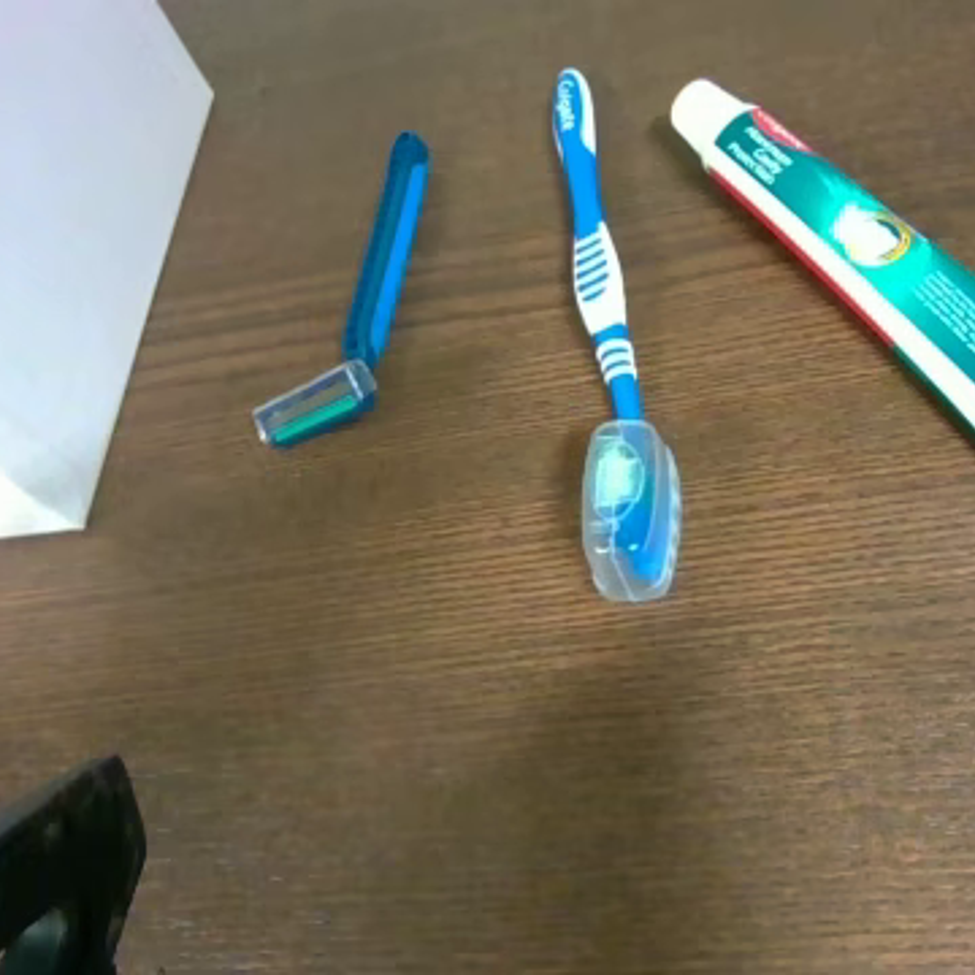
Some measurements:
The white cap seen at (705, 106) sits 8 inches from the gripper's fingertips.
